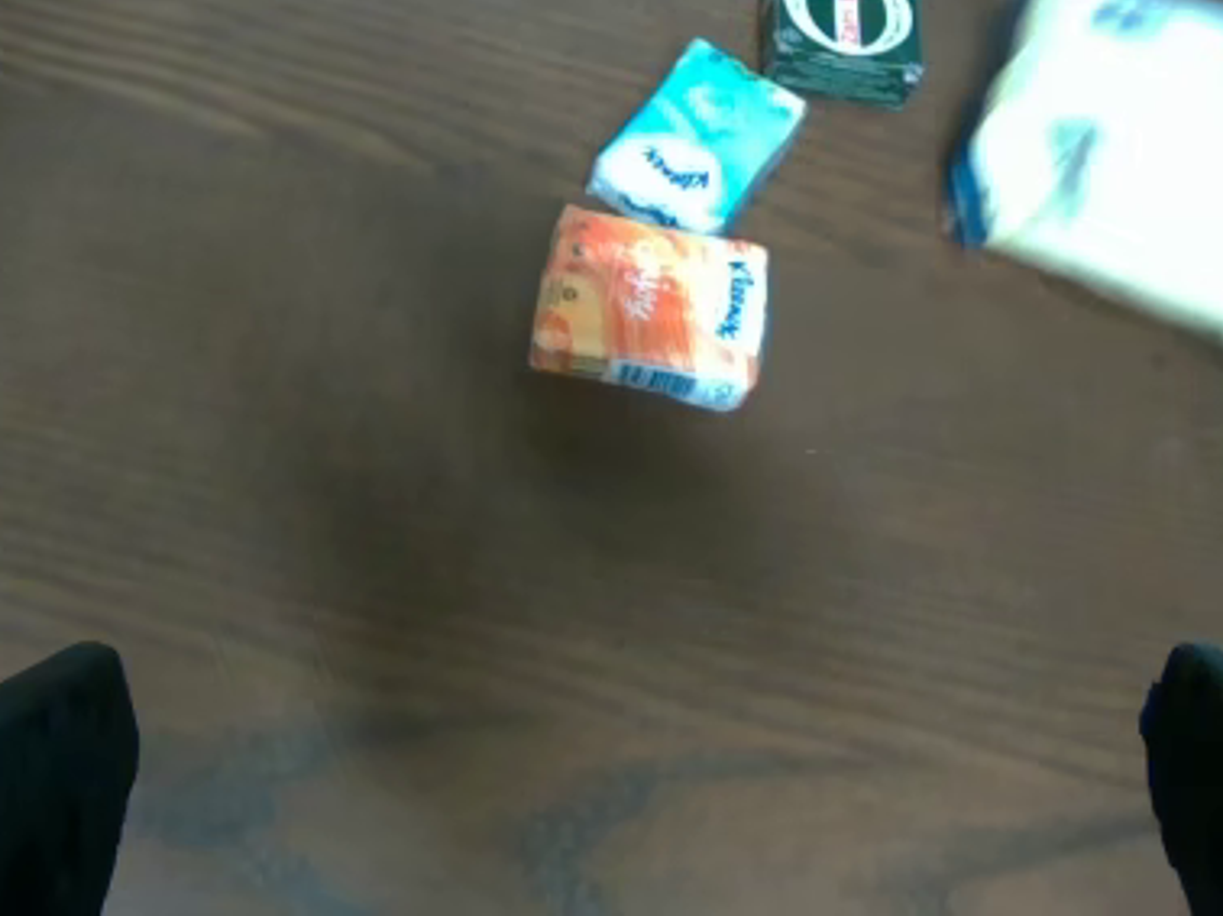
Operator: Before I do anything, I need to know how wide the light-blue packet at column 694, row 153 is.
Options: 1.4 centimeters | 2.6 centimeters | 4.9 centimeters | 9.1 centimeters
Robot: 4.9 centimeters
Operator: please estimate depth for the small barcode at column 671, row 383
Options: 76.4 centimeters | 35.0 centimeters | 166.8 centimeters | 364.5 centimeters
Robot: 35.0 centimeters
